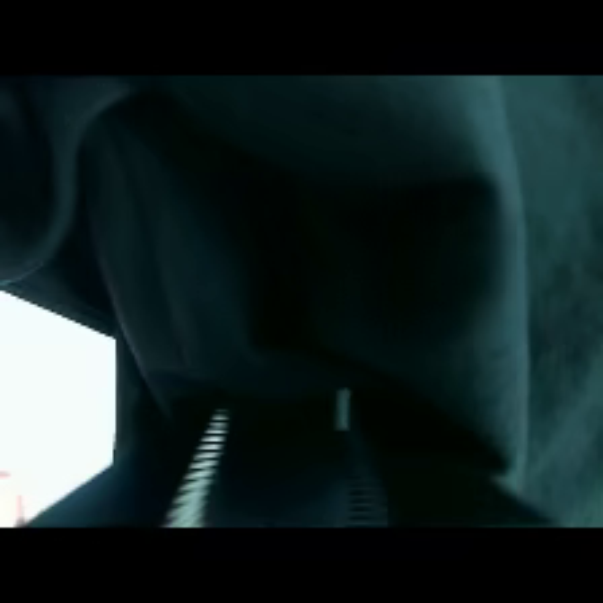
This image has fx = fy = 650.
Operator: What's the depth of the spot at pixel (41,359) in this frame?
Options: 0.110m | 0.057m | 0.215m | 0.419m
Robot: 0.215m
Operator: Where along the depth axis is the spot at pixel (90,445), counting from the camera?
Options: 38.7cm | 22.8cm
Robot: 22.8cm
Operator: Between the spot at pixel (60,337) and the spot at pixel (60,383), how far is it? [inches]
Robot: 0.6in.
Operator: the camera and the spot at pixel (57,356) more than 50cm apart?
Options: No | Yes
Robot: No
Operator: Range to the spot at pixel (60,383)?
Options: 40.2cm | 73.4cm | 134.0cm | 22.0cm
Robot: 22.0cm
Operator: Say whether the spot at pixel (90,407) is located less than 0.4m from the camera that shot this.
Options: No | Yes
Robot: Yes
